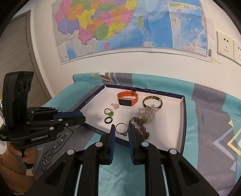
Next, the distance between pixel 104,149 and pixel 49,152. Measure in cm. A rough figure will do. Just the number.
24

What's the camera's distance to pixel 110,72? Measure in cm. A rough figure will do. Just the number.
42

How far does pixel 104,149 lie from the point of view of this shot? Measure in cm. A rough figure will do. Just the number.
7

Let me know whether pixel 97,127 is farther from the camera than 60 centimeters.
No.

